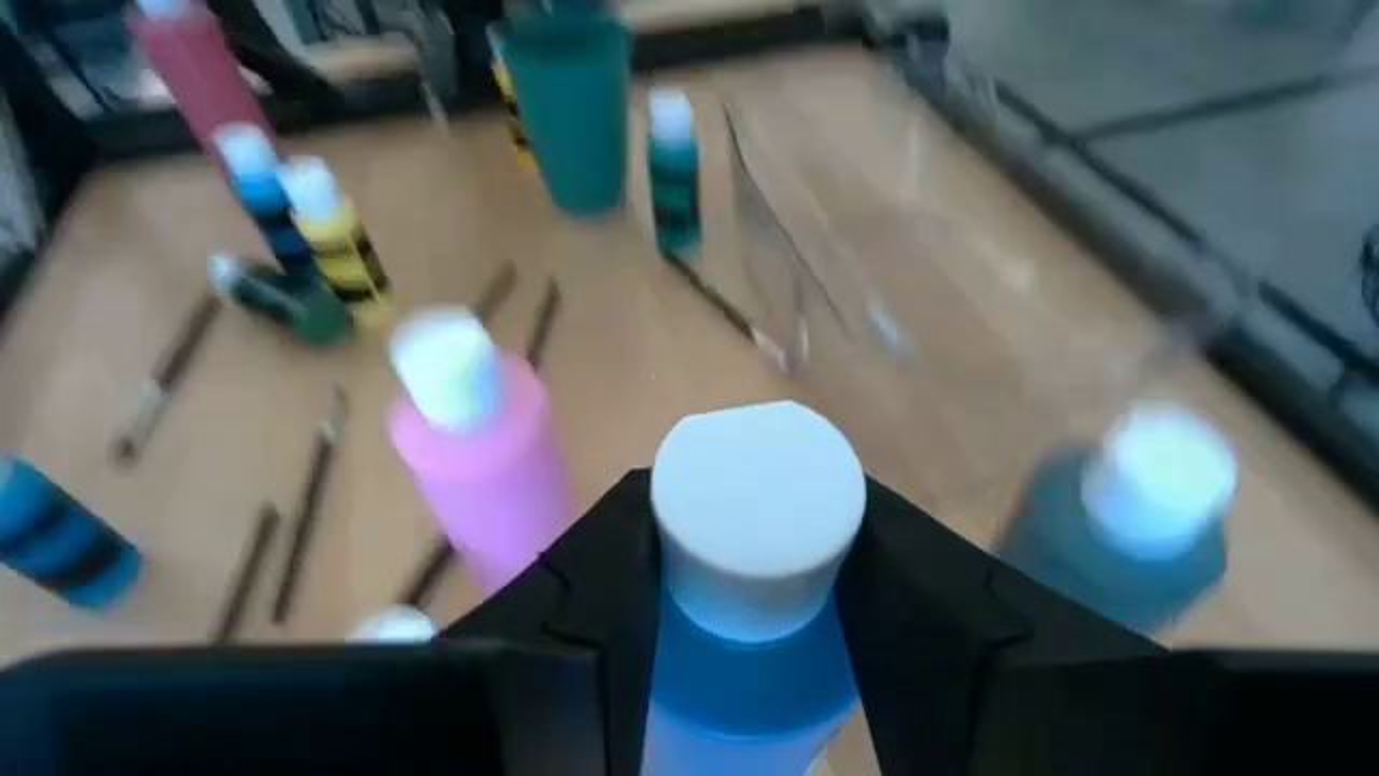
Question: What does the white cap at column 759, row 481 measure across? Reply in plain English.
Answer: To fit around the white cap at column 759, row 481, the fingers should spread 1.0 inches.

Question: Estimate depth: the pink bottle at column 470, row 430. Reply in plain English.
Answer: The pink bottle at column 470, row 430 is at a depth of 8.2 inches.

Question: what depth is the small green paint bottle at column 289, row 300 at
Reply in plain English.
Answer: The distance from the camera to the small green paint bottle at column 289, row 300 is 16.6 inches.

